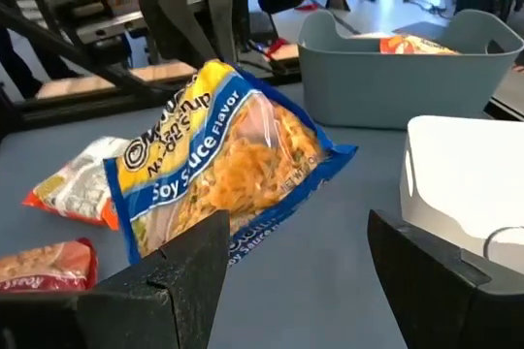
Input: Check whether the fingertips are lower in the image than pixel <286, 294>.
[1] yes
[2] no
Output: 2
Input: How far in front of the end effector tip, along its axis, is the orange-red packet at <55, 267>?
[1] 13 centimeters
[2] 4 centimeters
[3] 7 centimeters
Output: 1
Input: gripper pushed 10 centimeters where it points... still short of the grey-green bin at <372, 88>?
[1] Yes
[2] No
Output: 1
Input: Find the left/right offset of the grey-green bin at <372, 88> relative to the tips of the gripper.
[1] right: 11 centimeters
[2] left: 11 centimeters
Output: 1
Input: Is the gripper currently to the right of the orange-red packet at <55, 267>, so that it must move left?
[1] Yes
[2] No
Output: 1
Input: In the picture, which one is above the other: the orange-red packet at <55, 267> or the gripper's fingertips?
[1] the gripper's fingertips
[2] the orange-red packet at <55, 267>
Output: 1
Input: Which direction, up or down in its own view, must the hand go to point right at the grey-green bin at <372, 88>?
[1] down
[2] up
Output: 2
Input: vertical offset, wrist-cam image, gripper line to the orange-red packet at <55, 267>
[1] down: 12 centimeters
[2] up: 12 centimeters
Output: 1
